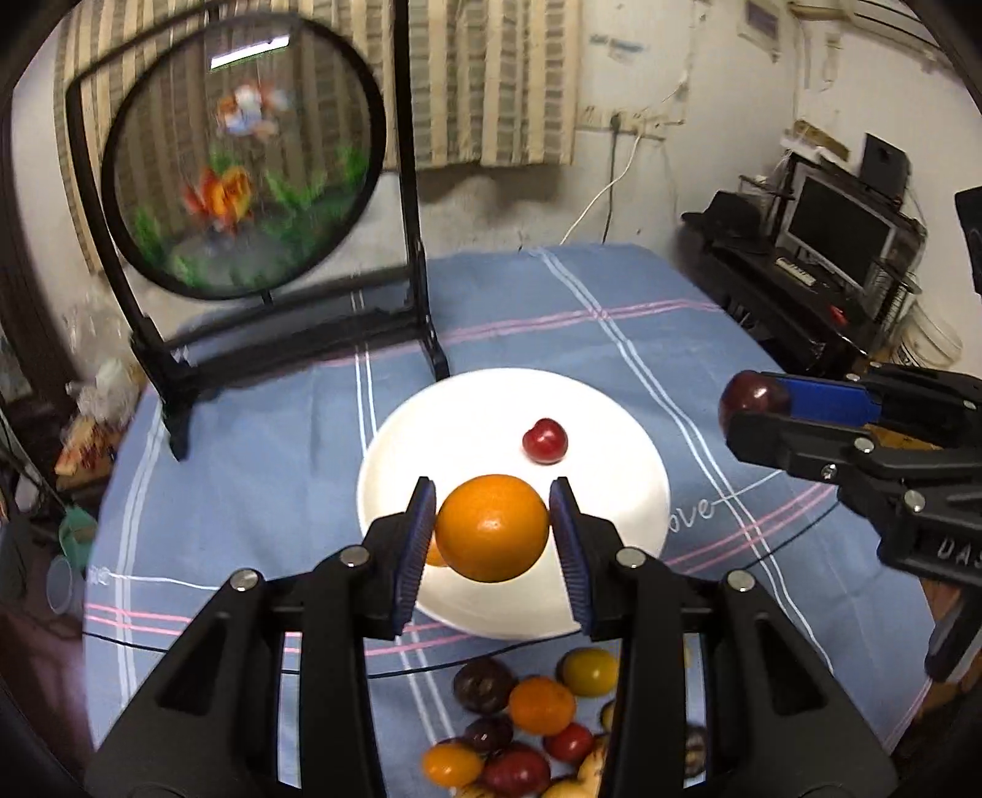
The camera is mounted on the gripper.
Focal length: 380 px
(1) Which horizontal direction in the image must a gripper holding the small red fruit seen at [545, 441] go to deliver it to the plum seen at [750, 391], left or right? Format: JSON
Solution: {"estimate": "right"}
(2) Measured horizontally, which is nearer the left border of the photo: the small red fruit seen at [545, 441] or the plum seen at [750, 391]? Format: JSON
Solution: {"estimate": "the small red fruit"}
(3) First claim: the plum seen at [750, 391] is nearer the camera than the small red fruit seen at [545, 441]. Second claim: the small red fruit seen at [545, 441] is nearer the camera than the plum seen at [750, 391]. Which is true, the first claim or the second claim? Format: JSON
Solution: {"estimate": "the first claim"}
